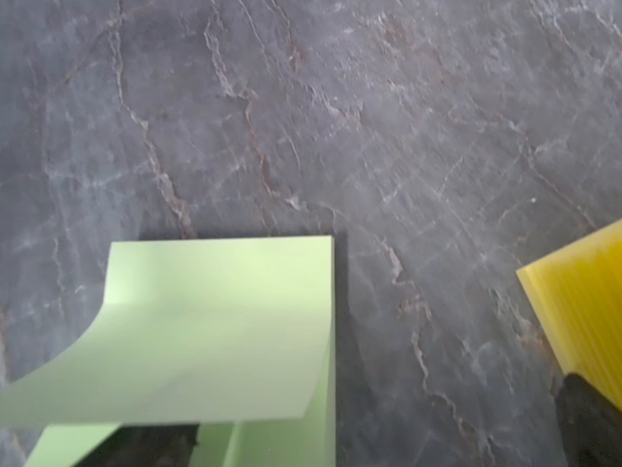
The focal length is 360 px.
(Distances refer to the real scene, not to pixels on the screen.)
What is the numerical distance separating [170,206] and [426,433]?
0.384 feet

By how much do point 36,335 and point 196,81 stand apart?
0.334 ft

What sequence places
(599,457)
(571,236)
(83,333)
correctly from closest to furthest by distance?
(599,457), (571,236), (83,333)

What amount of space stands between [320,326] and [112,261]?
0.254 feet

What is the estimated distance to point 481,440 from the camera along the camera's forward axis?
0.377 feet

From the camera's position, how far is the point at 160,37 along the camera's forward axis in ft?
0.523

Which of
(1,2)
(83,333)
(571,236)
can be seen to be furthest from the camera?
(1,2)

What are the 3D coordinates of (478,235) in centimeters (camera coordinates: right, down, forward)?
(6.1, 0.1, 12.3)

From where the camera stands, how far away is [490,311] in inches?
4.69

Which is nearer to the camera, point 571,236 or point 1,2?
point 571,236

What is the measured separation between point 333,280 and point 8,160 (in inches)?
5.36

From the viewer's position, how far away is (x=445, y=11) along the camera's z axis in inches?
5.40

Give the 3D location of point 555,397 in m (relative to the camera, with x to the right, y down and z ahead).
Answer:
(0.081, 0.050, 0.112)

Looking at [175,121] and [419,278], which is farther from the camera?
[175,121]

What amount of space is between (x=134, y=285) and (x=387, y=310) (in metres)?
0.089

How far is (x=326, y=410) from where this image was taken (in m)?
0.124

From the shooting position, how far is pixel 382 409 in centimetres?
12.2

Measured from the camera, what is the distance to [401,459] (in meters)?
0.119

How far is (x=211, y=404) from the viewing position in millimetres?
98

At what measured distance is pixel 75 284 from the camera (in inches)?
5.88

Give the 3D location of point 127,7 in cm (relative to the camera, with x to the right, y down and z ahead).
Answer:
(-7.8, -9.3, 16.5)

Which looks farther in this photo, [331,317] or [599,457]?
[331,317]
